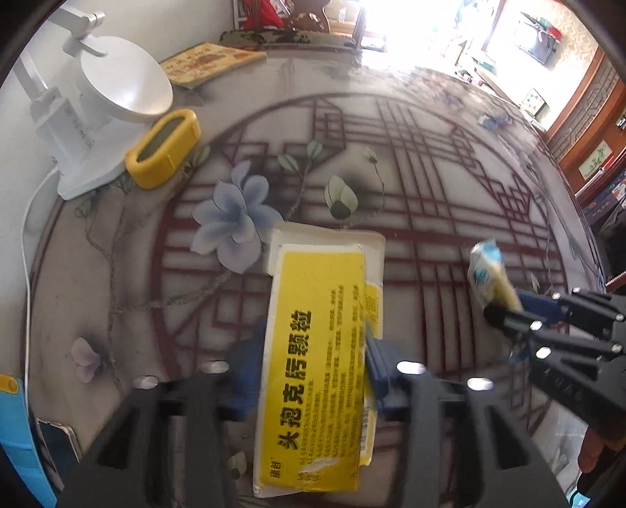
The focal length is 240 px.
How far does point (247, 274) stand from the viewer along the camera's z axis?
0.150 meters

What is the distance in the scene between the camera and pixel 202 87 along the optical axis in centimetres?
24.6

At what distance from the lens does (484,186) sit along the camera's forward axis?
20.4 centimetres

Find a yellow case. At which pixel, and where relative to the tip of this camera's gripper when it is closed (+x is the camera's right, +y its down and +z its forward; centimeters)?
(164, 147), offset (-12.4, -13.2, 2.6)

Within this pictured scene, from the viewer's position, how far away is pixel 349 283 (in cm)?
10.1

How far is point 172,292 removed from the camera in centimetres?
14.1

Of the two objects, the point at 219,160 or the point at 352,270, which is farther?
the point at 219,160

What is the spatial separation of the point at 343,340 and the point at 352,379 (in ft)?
0.052

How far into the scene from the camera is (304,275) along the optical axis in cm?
10.3

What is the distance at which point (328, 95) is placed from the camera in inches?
9.49

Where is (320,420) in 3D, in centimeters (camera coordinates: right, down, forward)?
(0.3, 6.0, 7.8)

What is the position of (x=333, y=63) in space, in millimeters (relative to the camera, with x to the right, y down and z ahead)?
(34, -329, 292)

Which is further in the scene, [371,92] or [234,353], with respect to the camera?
[371,92]

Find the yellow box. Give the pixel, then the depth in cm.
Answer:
(317, 352), 9.0 cm

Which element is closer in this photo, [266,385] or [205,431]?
[205,431]

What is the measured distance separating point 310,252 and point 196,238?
0.097 metres

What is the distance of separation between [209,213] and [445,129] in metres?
0.289

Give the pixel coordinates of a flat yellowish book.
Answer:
[211, 63]

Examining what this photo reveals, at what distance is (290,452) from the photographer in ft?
0.238

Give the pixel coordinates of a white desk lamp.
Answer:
(90, 129)

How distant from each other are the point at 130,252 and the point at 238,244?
0.309 ft
